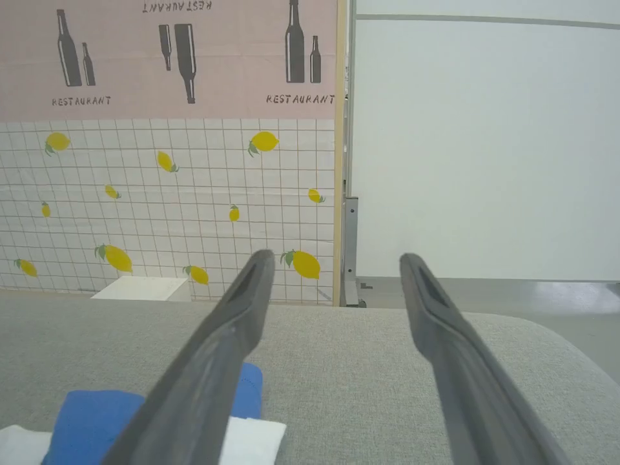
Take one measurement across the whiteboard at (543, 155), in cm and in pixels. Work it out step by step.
True size ≈ 80.9 cm
Endpoints: (540, 280), (547, 25)
Size in the image = sqrt((547 - 540)^2 + (280 - 25)^2) = 255 px
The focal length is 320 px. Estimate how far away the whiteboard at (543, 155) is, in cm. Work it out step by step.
Distance = focal length * true size / size in the image = 320 * 80.9 / 255 = 101.5 cm
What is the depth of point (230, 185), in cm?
89.9
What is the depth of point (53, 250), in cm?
100.6
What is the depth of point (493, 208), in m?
1.053
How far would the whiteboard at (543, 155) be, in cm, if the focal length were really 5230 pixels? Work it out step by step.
Distance = focal length * true size / size in the image = 5230 * 80.9 / 255 = 1659.2 cm
